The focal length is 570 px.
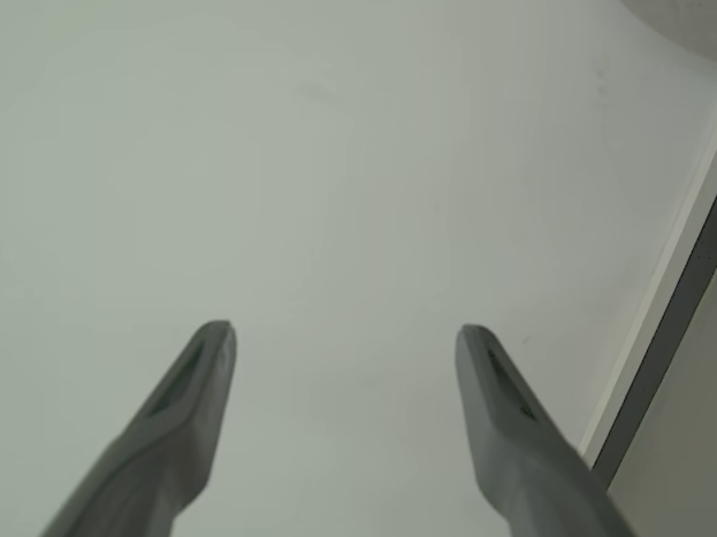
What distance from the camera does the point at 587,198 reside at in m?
0.60

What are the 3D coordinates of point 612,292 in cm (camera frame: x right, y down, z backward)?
(29.2, 2.8, -65.1)

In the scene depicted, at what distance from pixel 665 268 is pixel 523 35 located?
1.027 ft

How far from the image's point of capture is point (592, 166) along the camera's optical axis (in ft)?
1.91

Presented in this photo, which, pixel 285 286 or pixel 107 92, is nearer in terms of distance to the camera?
pixel 107 92

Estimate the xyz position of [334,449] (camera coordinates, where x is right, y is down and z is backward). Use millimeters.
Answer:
(-35, 234, -710)

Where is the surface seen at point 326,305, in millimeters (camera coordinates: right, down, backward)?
(-39, 42, -622)

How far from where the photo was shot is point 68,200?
547 mm

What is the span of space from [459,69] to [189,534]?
0.69 m

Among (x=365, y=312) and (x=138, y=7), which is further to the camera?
(x=365, y=312)

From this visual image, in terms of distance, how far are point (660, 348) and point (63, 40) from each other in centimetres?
71.8

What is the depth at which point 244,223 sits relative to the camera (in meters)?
0.57

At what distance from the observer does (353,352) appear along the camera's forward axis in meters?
0.65

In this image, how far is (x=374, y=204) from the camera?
578mm

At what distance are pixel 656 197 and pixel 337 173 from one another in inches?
13.51

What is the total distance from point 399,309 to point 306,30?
0.30 meters

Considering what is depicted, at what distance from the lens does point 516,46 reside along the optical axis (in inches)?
20.76

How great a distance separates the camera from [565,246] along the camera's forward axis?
620 mm

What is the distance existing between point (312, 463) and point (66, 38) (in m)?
0.55

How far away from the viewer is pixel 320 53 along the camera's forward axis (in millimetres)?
514

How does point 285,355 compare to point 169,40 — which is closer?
point 169,40
